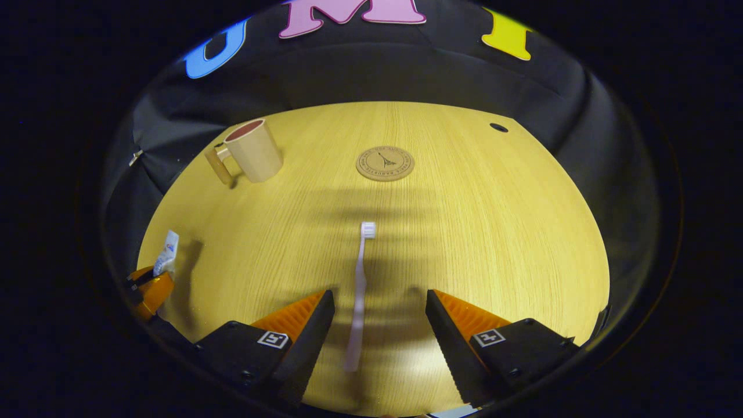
Does the coaster seen at (385, 162) surpass 180 mm in width? Write 1 for yes and 0 for no.

0

Compute the depth of the bench seen at (494, 232) in camera coordinates.

~201 mm

Compare the depth of the coaster seen at (385, 162) and the toothbrush seen at (360, 289). Which is farther?

The coaster

